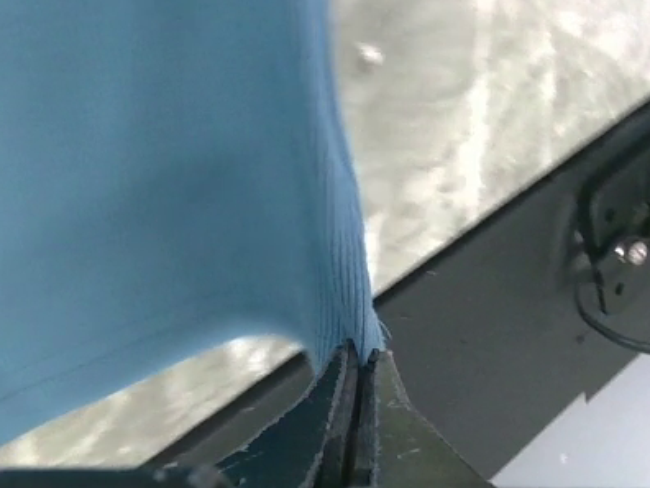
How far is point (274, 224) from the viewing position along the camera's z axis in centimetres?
18.2

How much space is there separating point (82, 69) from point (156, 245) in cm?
4.6

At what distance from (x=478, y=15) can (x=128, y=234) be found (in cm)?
13.0

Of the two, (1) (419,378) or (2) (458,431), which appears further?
(2) (458,431)

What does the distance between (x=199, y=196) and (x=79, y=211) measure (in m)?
0.030

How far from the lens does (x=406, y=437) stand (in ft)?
0.294

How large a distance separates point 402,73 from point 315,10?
3.6 cm

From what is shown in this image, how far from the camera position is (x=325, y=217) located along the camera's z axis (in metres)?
0.157

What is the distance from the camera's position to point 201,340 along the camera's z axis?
0.624 feet

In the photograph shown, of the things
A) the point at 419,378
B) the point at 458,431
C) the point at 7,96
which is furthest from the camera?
the point at 458,431

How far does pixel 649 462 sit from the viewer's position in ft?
1.214

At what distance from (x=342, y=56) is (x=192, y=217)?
6.3 cm

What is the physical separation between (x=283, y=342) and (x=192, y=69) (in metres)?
0.086

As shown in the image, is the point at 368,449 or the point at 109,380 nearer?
the point at 368,449

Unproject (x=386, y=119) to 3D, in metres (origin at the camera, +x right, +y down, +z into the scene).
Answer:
(0.020, -0.039, 0.204)

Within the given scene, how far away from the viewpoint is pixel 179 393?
19.3 centimetres

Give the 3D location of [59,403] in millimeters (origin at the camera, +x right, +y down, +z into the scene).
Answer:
(-70, 42, 174)

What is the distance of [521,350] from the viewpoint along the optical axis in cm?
26.6

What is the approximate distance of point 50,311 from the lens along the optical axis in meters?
0.166

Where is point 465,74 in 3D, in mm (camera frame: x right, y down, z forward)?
(47, -56, 215)

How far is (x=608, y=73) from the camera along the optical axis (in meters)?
0.251

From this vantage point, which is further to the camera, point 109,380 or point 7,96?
point 109,380

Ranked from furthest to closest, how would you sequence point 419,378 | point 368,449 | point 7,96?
point 419,378, point 7,96, point 368,449
